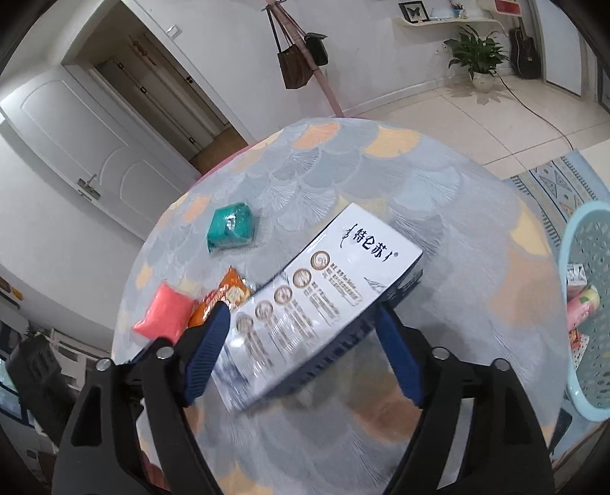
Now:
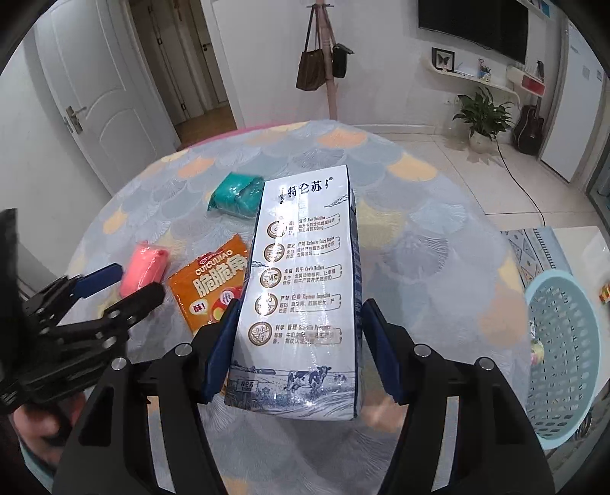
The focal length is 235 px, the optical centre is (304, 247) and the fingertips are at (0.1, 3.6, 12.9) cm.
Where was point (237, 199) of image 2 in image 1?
[227, 232]
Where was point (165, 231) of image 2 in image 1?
[182, 276]
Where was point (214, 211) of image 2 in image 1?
[215, 250]
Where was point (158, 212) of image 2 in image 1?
[174, 259]
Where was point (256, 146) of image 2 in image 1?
[240, 171]
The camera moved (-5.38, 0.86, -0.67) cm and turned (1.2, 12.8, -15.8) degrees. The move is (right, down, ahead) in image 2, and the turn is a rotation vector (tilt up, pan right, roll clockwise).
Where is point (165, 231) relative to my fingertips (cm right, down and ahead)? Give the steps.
In image 1: (182, 276)
Lens distortion: noticeable, but triangulation still works here
With the camera's turn undone = (182, 276) rotated by (-1.2, -12.8, 15.8) degrees = (101, 238)
Parallax in x = 101 - 165 = -64 px
Pixels from centre = 101 - 304 = -203 px
Depth = (focal length * move right - pixels from centre * move ahead) / parallax = (235 * (-5.38) - (-203) * (-0.67)) / (-64) = (-1264.3 - 136.01) / (-64) = -1400.31 / (-64) = 21.9 cm
Right of the camera ≈ -14.8 cm
Down from the camera ≈ -1.7 cm
From the fingertips = (right, down, depth) - fingertips = (-14.8, -1.7, 21.9) - (0.1, 3.6, 12.9) = (-14.9, -5.3, 9.0) cm
Between the fingers? no
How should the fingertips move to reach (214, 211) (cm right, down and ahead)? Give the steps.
In image 1: (215, 250)
Lens distortion: small
With the camera's turn undone = (215, 250) rotated by (-1.2, -12.8, 15.8) degrees = (151, 220)
Parallax in x = 151 - 214 = -63 px
Pixels from centre = 151 - 304 = -153 px
Depth = (focal length * move right - pixels from centre * move ahead) / parallax = (235 * (-5.38) - (-153) * (-0.67)) / (-63) = (-1264.3 - 102.51) / (-63) = -1366.81 / (-63) = 21.7 cm
Right of the camera ≈ -8.8 cm
Down from the camera ≈ -3.5 cm
From the fingertips = (right, down, depth) - fingertips = (-8.8, -3.5, 21.7) - (0.1, 3.6, 12.9) = (-8.9, -7.1, 8.8) cm
Between the fingers? no
